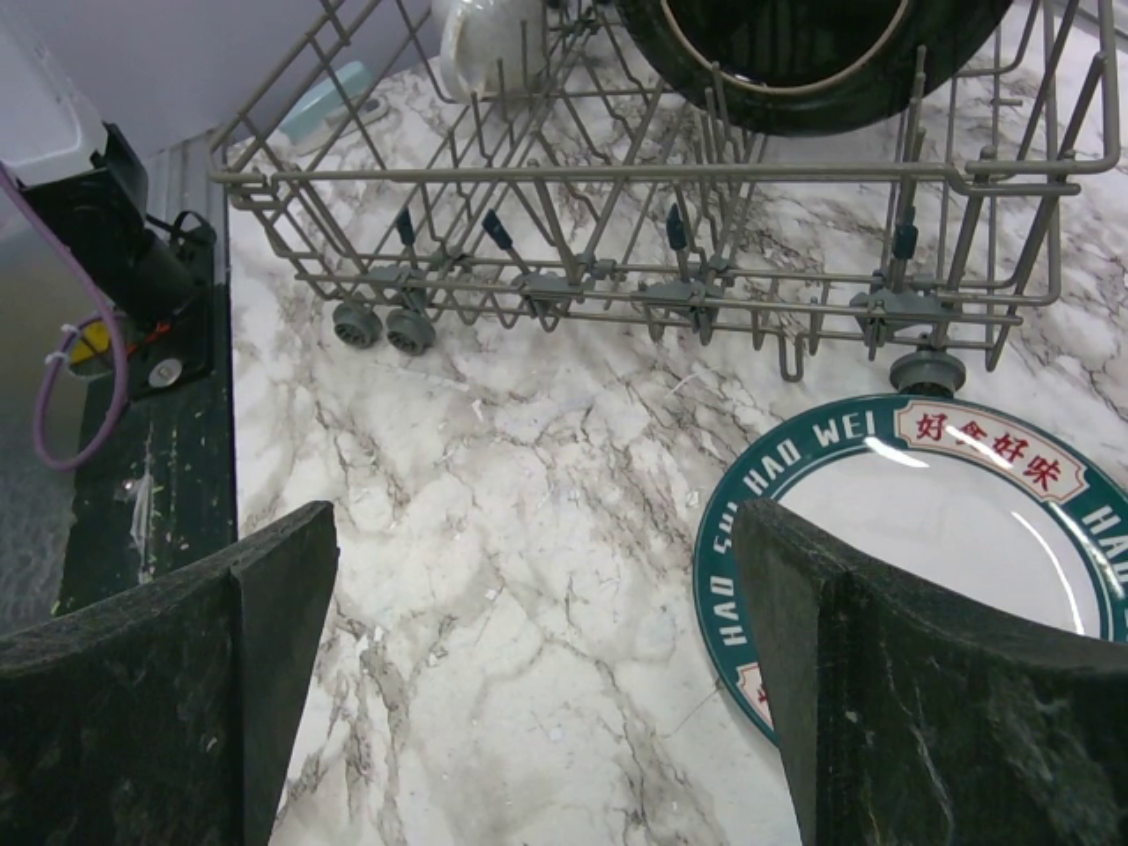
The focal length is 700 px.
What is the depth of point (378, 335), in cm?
50.9
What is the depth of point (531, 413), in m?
0.445
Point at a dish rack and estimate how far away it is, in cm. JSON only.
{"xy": [586, 198], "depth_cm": 53.9}
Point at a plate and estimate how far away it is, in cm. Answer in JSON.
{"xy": [957, 492], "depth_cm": 34.9}
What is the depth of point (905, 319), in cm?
32.1
